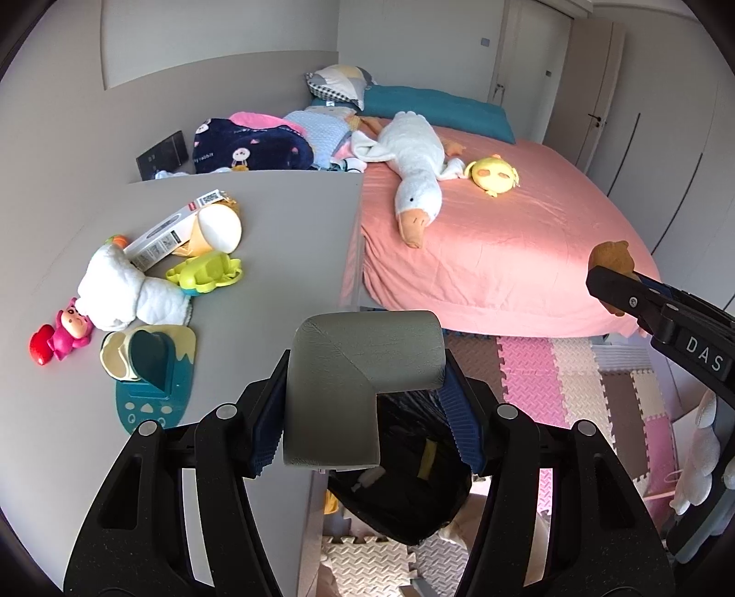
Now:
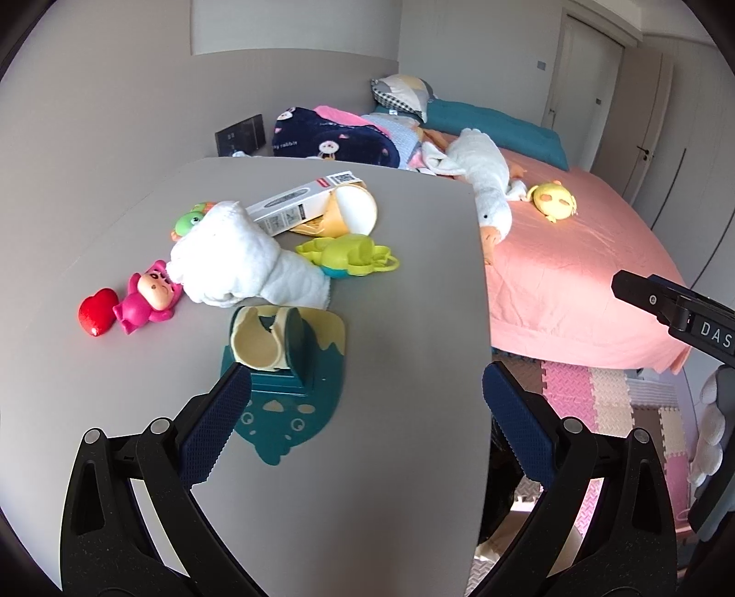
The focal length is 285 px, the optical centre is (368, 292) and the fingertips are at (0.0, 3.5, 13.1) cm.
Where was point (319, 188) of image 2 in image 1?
[188, 212]
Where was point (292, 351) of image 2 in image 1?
[139, 365]
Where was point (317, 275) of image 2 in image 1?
[176, 296]
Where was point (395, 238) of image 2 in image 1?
[262, 246]
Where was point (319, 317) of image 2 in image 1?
[179, 332]
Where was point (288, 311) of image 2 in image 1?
[133, 334]
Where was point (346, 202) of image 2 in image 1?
[207, 222]
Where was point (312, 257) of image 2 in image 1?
[176, 279]
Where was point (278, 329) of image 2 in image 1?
[123, 349]
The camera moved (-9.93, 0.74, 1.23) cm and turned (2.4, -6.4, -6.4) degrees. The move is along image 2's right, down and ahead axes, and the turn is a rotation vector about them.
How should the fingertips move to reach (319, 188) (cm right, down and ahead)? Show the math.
Match in image 1: (188, 212)
Lens distortion: too large to triangulate
Depth by eye ≈ 24.4 cm
Right of the camera ≈ -4.5 cm
Down from the camera ≈ -9.5 cm
Offset = (right, down, depth) - fingertips = (-4.5, -9.5, 24.4) - (0.0, 3.5, 13.1) = (-4.5, -13.0, 11.3) cm
Would the fingertips close on that exact spot? no
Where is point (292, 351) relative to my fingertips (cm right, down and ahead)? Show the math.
Match in image 1: (139, 365)
Lens distortion: too large to triangulate
Depth by eye ≈ 13.8 cm
Right of the camera ≈ -3.9 cm
Down from the camera ≈ 3.0 cm
Offset = (right, down, depth) - fingertips = (-3.9, 3.0, 13.8) - (0.0, 3.5, 13.1) = (-3.9, -0.5, 0.7) cm
Would the fingertips close on that exact spot? maybe
